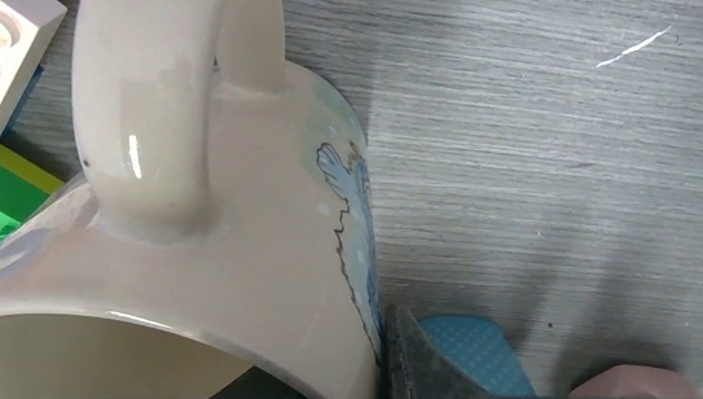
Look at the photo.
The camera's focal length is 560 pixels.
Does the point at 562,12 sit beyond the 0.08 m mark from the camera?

yes

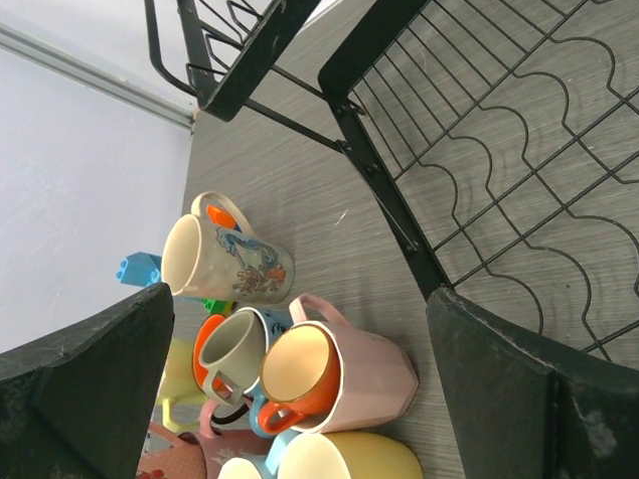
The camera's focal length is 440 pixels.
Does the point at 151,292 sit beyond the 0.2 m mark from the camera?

no

